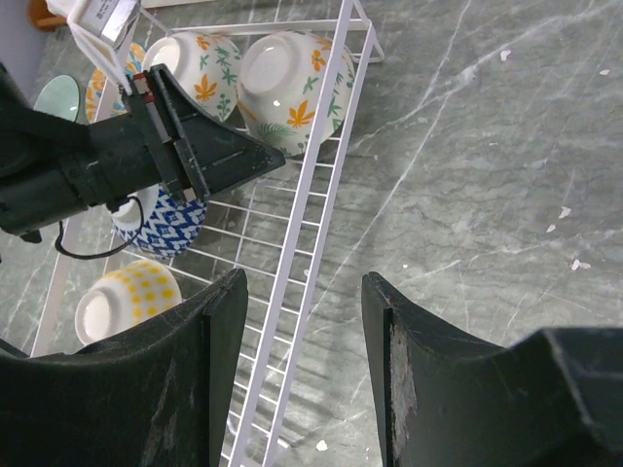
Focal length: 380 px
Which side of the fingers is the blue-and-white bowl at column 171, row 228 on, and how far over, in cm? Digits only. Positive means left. 13.9
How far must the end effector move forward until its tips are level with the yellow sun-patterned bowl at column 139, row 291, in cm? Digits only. 10.4
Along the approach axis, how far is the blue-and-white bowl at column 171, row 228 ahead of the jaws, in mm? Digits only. 154
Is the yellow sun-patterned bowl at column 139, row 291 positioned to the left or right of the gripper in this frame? left
